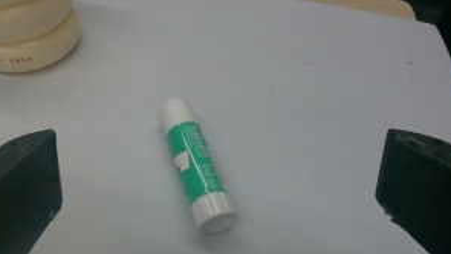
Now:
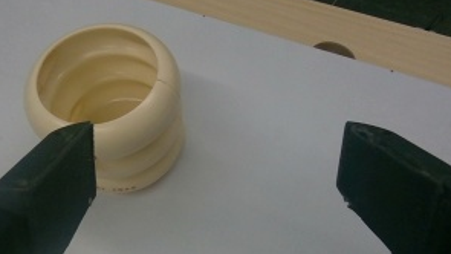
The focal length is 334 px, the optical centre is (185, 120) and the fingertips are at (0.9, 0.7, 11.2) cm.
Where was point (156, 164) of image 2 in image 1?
[52, 32]
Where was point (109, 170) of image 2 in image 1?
[1, 22]
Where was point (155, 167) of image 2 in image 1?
[52, 35]
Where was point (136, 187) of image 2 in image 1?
[32, 61]
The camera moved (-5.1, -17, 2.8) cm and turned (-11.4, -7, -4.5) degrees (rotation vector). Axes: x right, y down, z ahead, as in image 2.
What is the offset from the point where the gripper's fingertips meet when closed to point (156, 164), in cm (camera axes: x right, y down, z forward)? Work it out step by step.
Match in image 1: (52, 32)
Lens distortion: small
Without the rotation = (52, 32) rotated by (11.4, 7, 4.5) degrees = (99, -48)
Parallax in y = -48 - 164 = -212 px
Pixels from centre = -48 - 120 = -168 px
Depth = (focal length * move down - pixels from centre * move ahead) / parallax = (334 * (-17) - (-168) * 2.8) / (-212) = (-5678 - (-470.4)) / (-212) = -5207.6 / (-212) = 24.6 cm
Right of the camera = (x - centre x) * depth / focal length = (156 - 185) * 24.6 / 334 = -2.1 cm
Down from the camera = (y - centre y) * depth / focal length = (164 - 120) * 24.6 / 334 = 3.2 cm
From the fingertips = (right, down, depth) - fingertips = (-2.1, 3.2, 24.6) - (0.9, 0.7, 11.2) = (-3.0, 2.5, 13.4) cm
Between the fingers? no
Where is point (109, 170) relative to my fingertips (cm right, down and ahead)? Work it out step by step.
Match in image 1: (1, 22)
Lens distortion: small
Without the rotation = (1, 22) rotated by (11.4, 7, 4.5) degrees = (49, -61)
Parallax in y = -61 - 170 = -231 px
Pixels from centre = -61 - 120 = -181 px
Depth = (focal length * move down - pixels from centre * move ahead) / parallax = (334 * (-17) - (-181) * 2.8) / (-231) = (-5678 - (-506.8)) / (-231) = -5171.2 / (-231) = 22.4 cm
Right of the camera = (x - centre x) * depth / focal length = (109 - 185) * 22.4 / 334 = -5.1 cm
Down from the camera = (y - centre y) * depth / focal length = (170 - 120) * 22.4 / 334 = 3.4 cm
From the fingertips = (right, down, depth) - fingertips = (-5.1, 3.4, 22.4) - (0.9, 0.7, 11.2) = (-6.0, 2.7, 11.2) cm
Between the fingers? no
